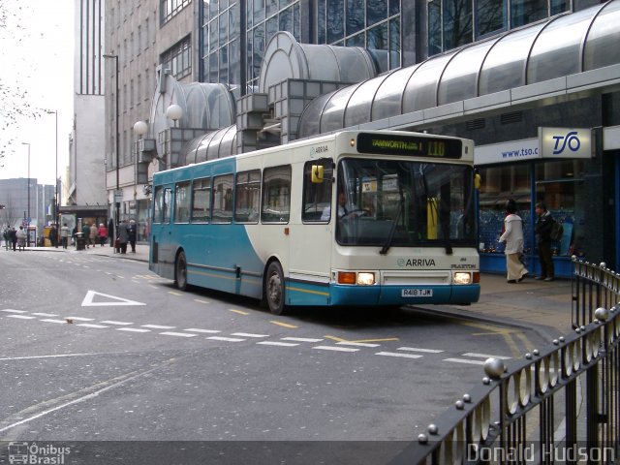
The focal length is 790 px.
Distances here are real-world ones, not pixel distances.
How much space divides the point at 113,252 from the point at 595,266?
3971cm

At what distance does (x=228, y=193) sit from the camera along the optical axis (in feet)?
52.3

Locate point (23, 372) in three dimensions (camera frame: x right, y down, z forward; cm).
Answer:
(-302, 148, 835)

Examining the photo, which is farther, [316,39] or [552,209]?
[316,39]

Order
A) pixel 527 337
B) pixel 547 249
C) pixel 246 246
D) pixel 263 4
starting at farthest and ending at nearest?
pixel 263 4 > pixel 547 249 > pixel 246 246 > pixel 527 337

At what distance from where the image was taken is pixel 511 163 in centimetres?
2039

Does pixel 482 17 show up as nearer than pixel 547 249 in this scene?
No

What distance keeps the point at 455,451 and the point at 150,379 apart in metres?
6.12

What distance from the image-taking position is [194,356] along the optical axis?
30.7 ft

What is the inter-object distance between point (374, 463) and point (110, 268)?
25032 mm

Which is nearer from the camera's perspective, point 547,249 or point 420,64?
point 547,249

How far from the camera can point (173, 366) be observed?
867cm

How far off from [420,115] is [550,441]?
15.8m

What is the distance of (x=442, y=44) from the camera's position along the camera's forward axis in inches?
968

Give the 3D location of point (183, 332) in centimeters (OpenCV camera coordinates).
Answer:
(-184, 146, 1154)

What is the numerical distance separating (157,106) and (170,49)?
776cm

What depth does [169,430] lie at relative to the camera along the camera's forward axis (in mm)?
5953

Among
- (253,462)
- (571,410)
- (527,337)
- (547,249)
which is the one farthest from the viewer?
(547,249)

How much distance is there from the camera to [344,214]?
11.6m

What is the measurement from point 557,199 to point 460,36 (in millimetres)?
6929

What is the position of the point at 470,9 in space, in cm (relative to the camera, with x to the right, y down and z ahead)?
(468, -652, 2309)

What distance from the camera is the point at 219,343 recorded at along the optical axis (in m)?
10.4

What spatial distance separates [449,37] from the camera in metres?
24.2
